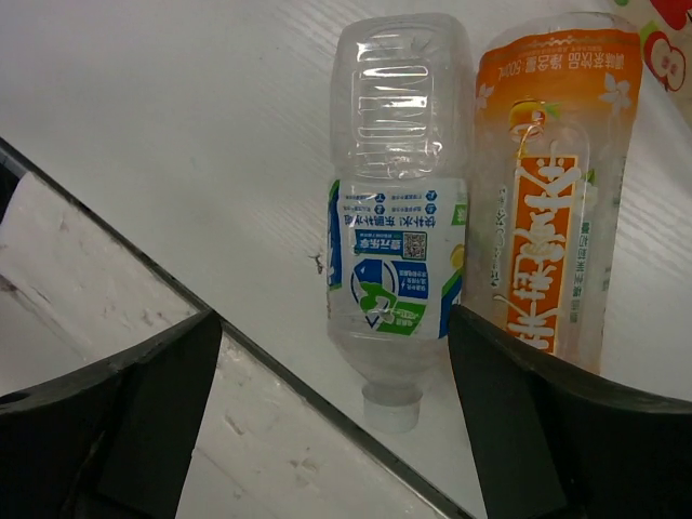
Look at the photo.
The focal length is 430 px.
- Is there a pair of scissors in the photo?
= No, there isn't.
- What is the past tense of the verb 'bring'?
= The past tense of 'bring' is 'brought'.
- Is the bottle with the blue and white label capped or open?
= It is capped, with a whitish cap on its neck.
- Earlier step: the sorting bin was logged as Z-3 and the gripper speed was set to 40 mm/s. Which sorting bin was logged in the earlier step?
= The sorting bin was logged as Z-3.
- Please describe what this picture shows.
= Two clear plastic drink bottles, one with a blue, white and green label and one with an orange label, lie side by side on a pale surface, with dark gripper fingers at the bottom of the view.
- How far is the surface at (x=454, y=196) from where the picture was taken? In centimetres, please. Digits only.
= 18.0
